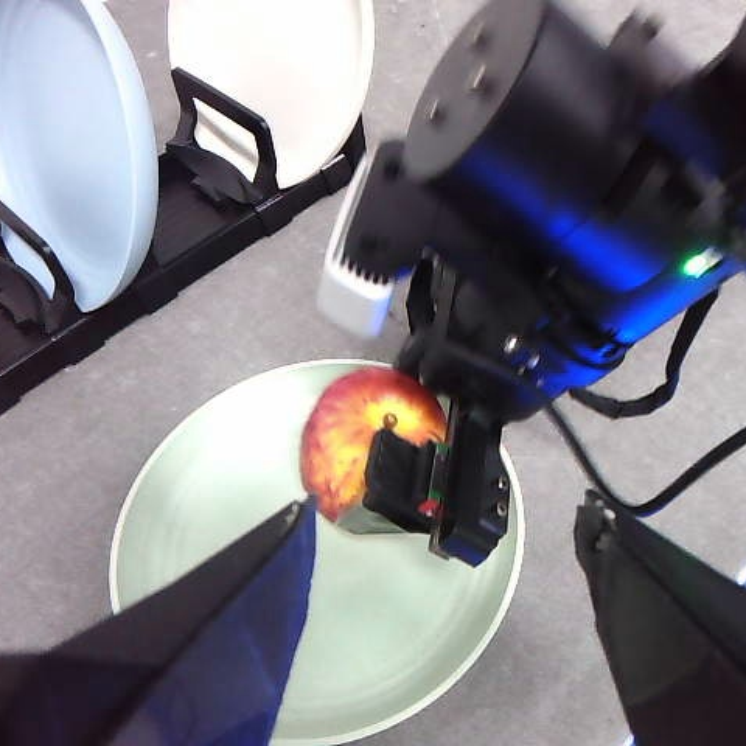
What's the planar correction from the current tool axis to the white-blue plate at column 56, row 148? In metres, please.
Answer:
The gripper should go 0.245 m left and 0.049 m up.
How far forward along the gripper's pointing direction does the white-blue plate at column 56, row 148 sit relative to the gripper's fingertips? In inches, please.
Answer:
Approx. 13.8 in.
